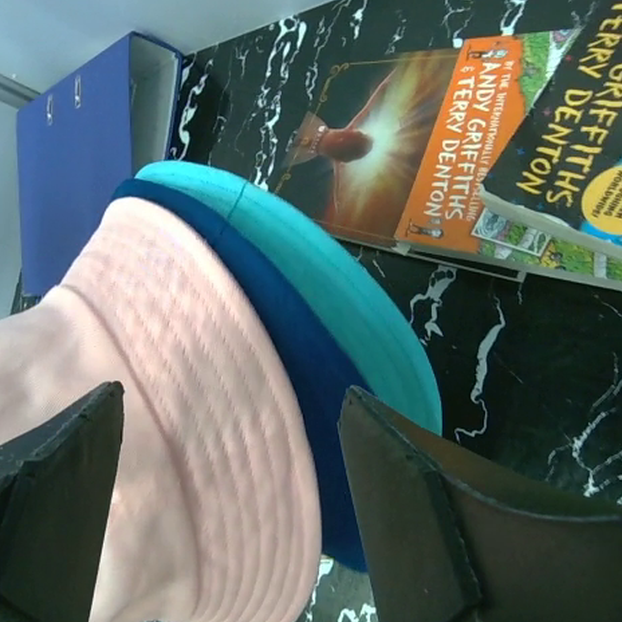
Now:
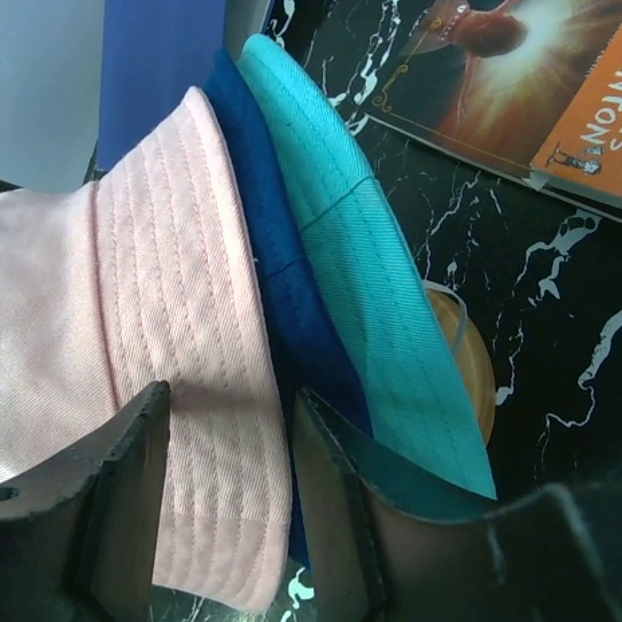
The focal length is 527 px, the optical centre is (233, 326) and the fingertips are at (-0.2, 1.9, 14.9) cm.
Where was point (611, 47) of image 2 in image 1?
[429, 149]
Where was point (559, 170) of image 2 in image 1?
[415, 238]
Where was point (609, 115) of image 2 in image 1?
[439, 195]
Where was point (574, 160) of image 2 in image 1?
[424, 229]
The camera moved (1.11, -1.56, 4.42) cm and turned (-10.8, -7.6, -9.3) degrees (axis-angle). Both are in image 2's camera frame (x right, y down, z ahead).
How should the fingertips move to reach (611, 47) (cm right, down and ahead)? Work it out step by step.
Same point in image 1: (429, 149)
Lens distortion: too large to triangulate
Depth by eye ≈ 23.0 cm
Right of the camera ≈ 16.8 cm
Down from the camera ≈ -12.3 cm
From the fingertips = (right, down, depth) − fingertips = (16.8, -12.3, 23.0) − (-0.2, 1.9, 14.9) = (17.0, -14.2, 8.1) cm
Would the fingertips close on that exact spot? no
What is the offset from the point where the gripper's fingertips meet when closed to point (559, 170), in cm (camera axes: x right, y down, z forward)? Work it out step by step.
Same point in image 1: (415, 238)
Lens distortion: small, but there's too little parallax to triangulate reliably
Depth by eye ≈ 23.6 cm
Right of the camera ≈ 14.8 cm
Down from the camera ≈ -7.1 cm
From the fingertips = (right, down, depth) − fingertips = (14.8, -7.1, 23.6) − (-0.2, 1.9, 14.9) = (15.0, -9.0, 8.7) cm
Would the fingertips close on that exact spot? no
